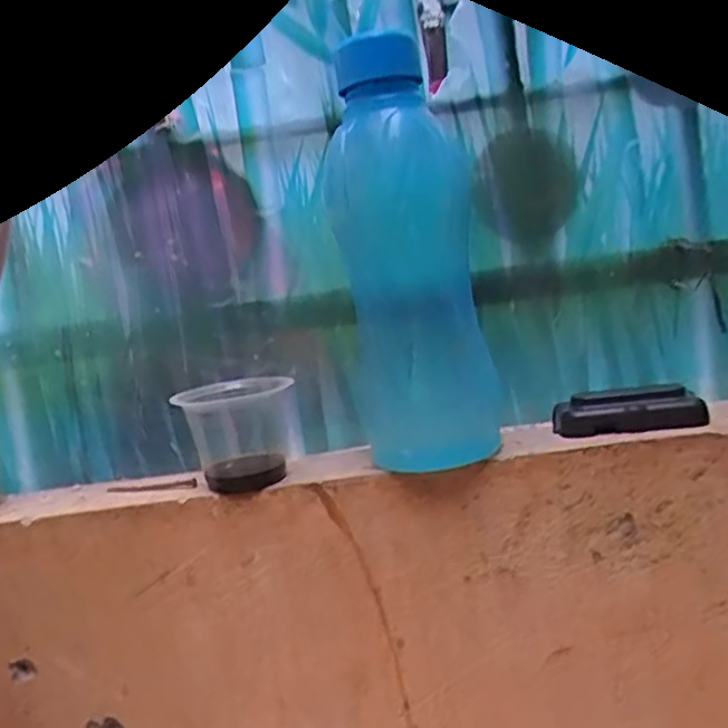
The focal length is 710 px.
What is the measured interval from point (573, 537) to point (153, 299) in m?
0.365

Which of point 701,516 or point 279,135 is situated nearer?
point 701,516

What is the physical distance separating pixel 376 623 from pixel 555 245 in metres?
0.315

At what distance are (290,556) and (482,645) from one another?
15.8 cm

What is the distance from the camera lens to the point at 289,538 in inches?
20.00

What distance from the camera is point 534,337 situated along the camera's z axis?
56.9 cm

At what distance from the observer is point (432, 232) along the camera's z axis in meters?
0.533

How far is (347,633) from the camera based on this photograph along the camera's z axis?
1.709ft

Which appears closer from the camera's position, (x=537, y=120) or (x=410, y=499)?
(x=410, y=499)

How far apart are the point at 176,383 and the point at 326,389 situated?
0.118 meters

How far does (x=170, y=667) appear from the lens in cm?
52.7

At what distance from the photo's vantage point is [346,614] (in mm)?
519

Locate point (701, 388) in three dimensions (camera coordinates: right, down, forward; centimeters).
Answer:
(26.5, 1.9, 55.5)

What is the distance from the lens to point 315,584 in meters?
0.516

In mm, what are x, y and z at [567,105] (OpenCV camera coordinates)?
(157, -199, 544)

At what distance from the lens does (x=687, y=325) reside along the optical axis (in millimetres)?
551

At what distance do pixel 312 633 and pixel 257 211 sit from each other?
1.065 feet

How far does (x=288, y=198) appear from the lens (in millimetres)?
570

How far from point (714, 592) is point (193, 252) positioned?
18.27 inches

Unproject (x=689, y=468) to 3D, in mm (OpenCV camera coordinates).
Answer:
(226, 72, 491)
